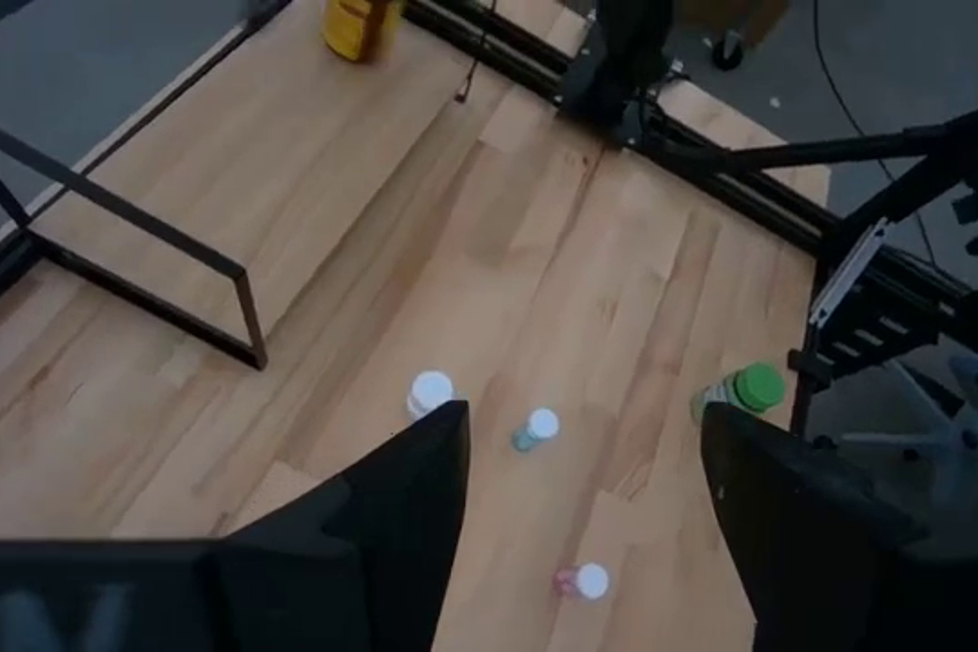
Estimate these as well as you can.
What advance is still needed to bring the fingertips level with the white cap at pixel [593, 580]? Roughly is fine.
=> 28 cm
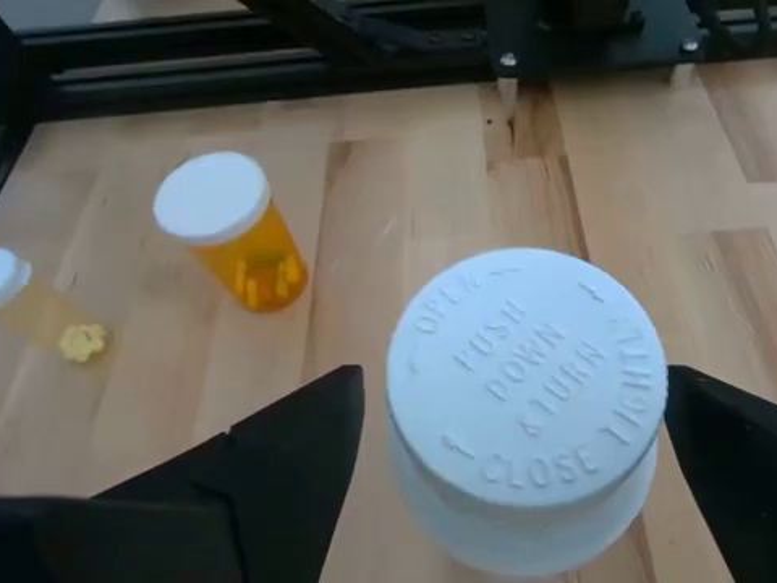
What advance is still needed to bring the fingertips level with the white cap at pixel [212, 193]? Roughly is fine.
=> 11 cm
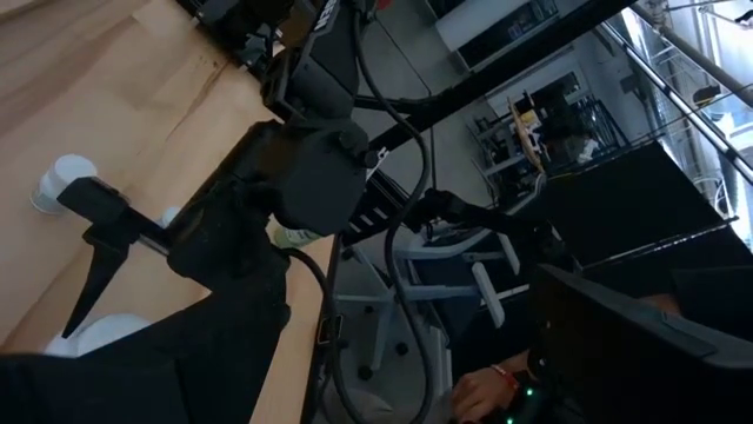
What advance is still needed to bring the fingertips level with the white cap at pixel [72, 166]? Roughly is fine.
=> 25 cm
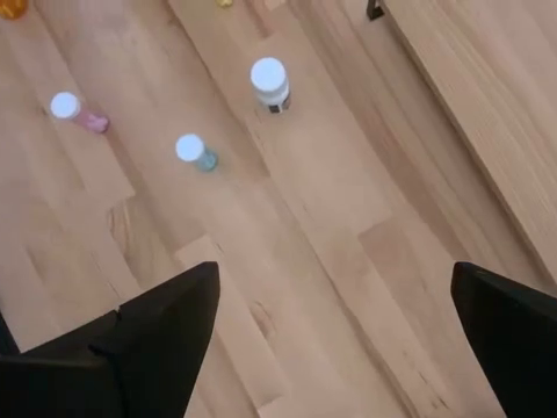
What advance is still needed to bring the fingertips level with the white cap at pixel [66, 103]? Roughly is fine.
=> 28 cm
